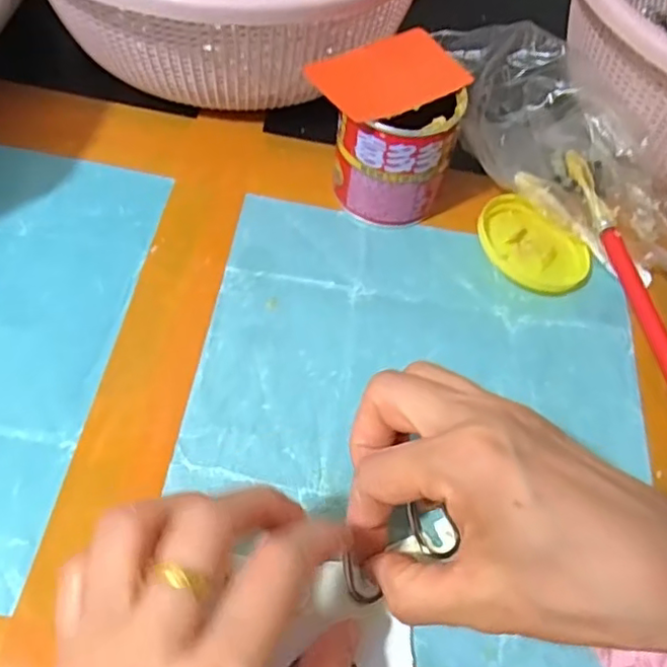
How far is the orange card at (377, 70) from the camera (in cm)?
33.7
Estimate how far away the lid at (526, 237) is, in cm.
36.4
